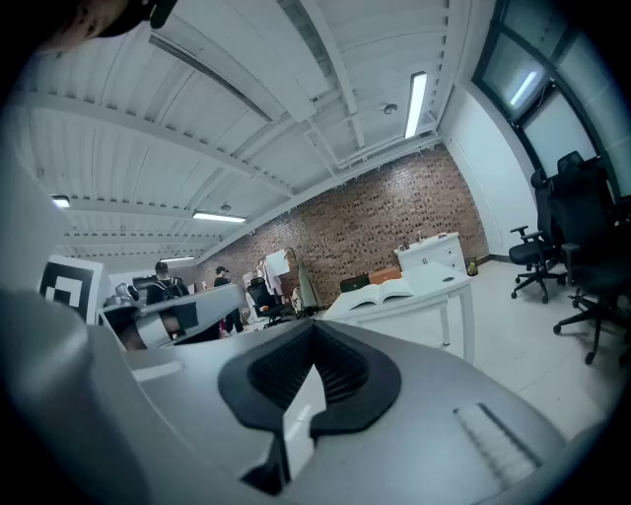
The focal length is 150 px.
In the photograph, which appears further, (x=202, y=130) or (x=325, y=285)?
(x=325, y=285)

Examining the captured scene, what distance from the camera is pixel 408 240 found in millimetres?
2450

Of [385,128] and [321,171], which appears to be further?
[321,171]

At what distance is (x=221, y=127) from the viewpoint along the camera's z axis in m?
1.302

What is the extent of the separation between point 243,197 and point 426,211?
3650 millimetres

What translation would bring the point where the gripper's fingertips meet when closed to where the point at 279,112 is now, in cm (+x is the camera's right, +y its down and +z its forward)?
(-36.3, -142.6, 108.5)

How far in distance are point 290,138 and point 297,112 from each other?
730 millimetres

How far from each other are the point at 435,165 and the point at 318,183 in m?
2.387

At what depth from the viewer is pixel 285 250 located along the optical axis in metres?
3.043

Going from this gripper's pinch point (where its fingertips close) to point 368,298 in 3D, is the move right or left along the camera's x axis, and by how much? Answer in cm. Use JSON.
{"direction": "right", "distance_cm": 27.9}

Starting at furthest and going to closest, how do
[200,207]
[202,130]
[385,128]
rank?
[200,207] > [385,128] > [202,130]

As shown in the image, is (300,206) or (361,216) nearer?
(361,216)

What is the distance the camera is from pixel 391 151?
2.395m

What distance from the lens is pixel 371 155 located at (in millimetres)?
2586

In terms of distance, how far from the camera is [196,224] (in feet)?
10.365

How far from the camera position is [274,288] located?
301.3 cm

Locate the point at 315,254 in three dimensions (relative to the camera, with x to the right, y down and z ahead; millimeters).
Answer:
(2, 154, 3193)

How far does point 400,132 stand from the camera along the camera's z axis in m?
2.038

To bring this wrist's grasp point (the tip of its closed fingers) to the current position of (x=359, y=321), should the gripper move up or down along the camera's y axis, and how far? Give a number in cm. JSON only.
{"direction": "down", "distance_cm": 33.7}

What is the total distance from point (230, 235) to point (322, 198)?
3136 mm

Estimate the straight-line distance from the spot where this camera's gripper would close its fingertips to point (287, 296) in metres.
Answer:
3.590

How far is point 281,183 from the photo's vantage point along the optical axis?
295.3 centimetres

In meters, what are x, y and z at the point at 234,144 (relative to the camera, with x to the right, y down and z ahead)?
(-1.104, -1.397, 1.633)

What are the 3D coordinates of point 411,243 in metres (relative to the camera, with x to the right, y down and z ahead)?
(1.729, -0.084, 2.430)

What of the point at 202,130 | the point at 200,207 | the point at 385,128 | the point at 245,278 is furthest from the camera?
the point at 245,278

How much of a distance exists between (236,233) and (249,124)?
10.915 feet

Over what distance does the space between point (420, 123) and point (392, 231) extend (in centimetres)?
204.5
